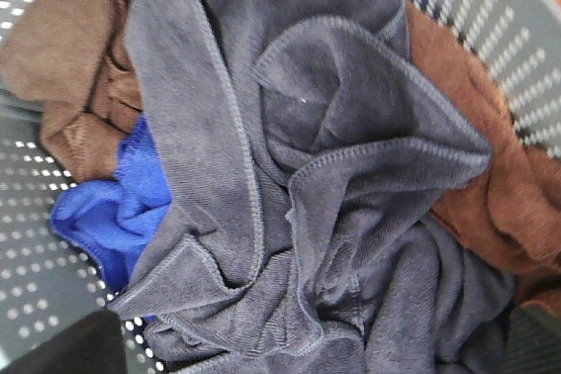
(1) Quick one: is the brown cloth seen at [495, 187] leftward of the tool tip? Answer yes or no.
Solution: No.
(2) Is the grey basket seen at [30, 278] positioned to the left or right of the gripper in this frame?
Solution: Left.
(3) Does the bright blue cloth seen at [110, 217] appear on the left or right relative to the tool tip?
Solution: Left.
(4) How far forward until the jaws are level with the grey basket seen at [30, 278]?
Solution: 126 mm.
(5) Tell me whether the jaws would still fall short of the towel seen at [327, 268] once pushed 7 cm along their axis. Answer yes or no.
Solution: Yes.
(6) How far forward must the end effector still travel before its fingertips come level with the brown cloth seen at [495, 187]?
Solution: 133 mm.
